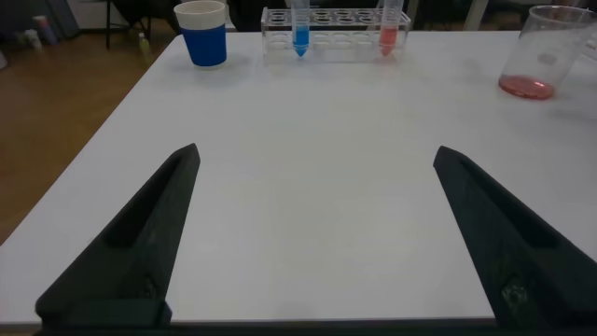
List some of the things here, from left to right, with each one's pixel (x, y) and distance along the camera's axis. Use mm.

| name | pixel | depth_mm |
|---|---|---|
| bottle | [20, 37] | 2463 |
| bottle | [32, 35] | 2430 |
| bottle | [42, 22] | 2408 |
| bottle | [144, 44] | 2126 |
| blue and white cup | [201, 23] | 445 |
| test tube | [301, 13] | 470 |
| clear test tube rack | [336, 35] | 609 |
| test tube | [385, 43] | 500 |
| clear plastic beaker | [552, 37] | 371 |

